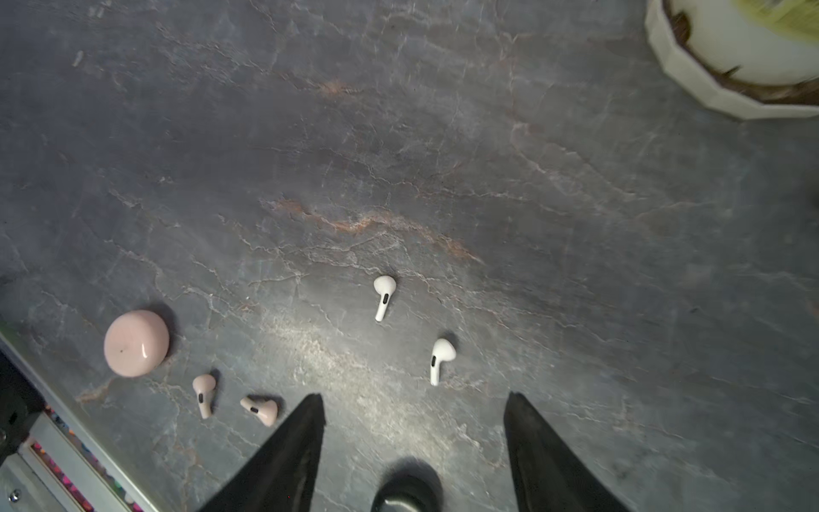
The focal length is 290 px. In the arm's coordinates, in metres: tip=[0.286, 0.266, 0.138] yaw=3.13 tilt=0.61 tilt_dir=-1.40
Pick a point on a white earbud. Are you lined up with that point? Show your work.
White earbud: pixel (442, 349)
Going straight down, the gripper lands at: (432, 347)
Error right in the picture: about 0.007 m
Error up in the picture: about -0.002 m
Picture right, in the arm's axes = (cos(yaw), sin(yaw)) = (cos(3.13), sin(3.13)) = (-1.000, 0.012)
Picture up, in the arm's axes = (-sin(yaw), cos(yaw)) = (-0.012, -1.000)
Move = error right * picture right + error up * picture up = 0.007 * (-1.000, 0.012) + (-0.002) * (-0.012, -1.000) = (-0.007, 0.002) m
Target = tip + move = (0.286, 0.266) + (-0.007, 0.002) = (0.279, 0.268) m
Length of the move = sqrt((-0.007)^2 + 0.002^2) = 0.007 m
Lined up (within 0.02 m)? 0.007 < 0.02, so yes
